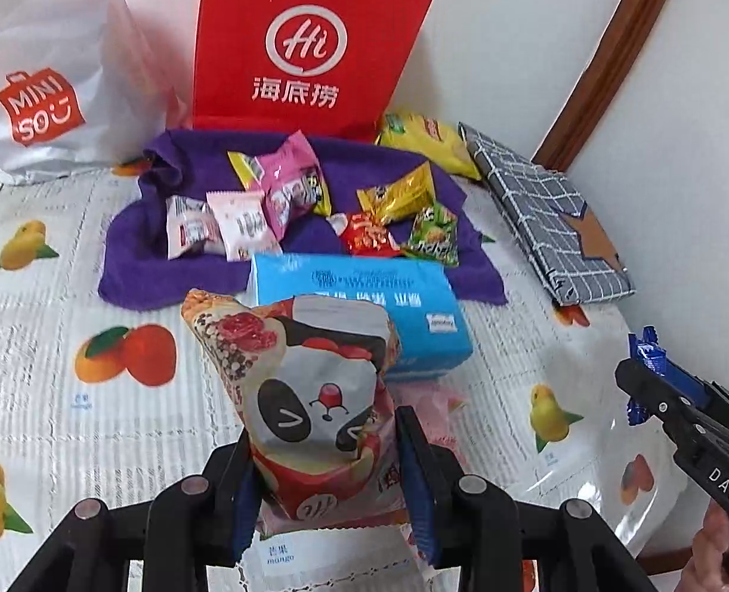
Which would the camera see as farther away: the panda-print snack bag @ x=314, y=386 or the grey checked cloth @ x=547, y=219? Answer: the grey checked cloth
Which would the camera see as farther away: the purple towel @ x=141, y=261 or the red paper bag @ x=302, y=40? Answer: the red paper bag
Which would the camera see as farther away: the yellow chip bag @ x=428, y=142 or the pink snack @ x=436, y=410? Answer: the yellow chip bag
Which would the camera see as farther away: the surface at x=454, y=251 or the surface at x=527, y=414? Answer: the surface at x=454, y=251
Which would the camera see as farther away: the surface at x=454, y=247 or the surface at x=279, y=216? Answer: the surface at x=454, y=247
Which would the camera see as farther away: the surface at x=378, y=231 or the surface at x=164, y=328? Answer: the surface at x=378, y=231
